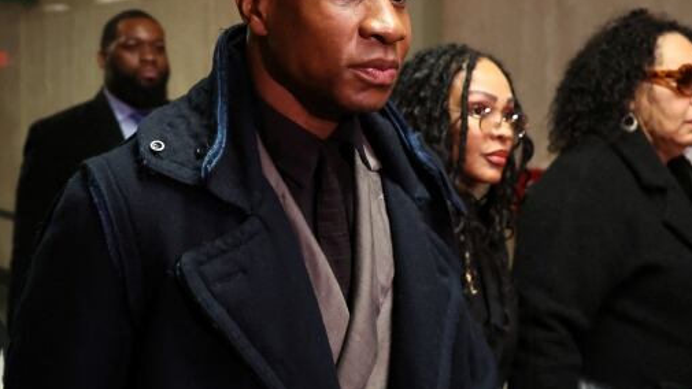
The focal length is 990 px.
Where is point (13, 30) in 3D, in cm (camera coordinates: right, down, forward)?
(-367, -181, 1114)

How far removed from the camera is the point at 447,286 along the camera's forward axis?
159cm

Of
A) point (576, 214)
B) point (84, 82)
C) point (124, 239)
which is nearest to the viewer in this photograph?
point (124, 239)

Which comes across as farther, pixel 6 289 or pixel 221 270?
pixel 6 289

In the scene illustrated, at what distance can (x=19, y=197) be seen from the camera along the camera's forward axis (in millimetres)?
4214

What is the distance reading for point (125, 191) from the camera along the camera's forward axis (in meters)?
1.31

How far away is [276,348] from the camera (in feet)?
4.34

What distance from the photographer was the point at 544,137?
524 centimetres

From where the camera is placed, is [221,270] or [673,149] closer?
[221,270]

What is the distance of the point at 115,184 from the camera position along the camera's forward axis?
4.32 ft

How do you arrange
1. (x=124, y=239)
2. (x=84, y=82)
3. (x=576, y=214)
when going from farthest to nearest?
(x=84, y=82)
(x=576, y=214)
(x=124, y=239)

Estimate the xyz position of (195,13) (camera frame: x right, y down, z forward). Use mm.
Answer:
(-1163, -1404, 7706)

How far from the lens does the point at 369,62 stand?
1351 millimetres

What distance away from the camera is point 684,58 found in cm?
272

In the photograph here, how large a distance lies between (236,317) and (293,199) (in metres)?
0.22

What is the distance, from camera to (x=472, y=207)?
8.63ft

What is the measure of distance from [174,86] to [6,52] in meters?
4.07

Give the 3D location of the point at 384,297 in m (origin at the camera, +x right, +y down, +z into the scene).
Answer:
(0.06, 0.16, 1.50)

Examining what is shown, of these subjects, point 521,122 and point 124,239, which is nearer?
point 124,239

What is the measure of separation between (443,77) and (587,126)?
1.49 ft

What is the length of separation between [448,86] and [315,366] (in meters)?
1.41

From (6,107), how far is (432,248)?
10.5 meters

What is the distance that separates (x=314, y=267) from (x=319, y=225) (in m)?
0.09
